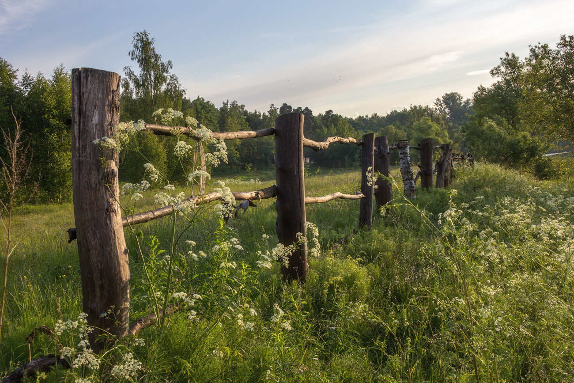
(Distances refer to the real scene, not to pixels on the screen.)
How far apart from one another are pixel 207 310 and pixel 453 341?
1920 mm

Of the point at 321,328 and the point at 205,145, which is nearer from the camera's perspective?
the point at 205,145

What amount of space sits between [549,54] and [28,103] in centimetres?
3278

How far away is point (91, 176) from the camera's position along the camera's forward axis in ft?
7.07

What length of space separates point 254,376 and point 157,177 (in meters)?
1.60

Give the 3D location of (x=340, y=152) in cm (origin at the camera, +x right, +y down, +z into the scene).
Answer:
(1201, -877, 6262)

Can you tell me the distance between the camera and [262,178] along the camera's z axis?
1634 inches

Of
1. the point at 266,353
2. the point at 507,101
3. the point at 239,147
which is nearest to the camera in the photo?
the point at 266,353

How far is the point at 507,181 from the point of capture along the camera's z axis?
934 cm

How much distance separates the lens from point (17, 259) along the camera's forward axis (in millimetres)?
5473

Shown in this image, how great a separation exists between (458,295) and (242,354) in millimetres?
2285

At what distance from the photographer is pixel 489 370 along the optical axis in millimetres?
1627

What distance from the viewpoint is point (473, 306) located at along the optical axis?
7.92ft

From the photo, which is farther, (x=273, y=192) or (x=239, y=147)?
(x=239, y=147)

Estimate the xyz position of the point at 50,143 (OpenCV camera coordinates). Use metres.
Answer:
(-16.67, -3.40, 19.59)

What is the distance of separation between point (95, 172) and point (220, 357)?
171cm

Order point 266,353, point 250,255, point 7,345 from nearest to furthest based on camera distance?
point 266,353 < point 7,345 < point 250,255

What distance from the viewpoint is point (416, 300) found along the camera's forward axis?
311 centimetres

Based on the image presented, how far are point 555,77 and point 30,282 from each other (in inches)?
827

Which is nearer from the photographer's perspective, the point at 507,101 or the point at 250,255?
the point at 250,255

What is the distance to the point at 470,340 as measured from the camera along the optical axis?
2061mm

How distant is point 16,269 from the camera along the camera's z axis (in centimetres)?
485

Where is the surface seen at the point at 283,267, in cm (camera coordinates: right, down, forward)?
(-4, 101, 372)
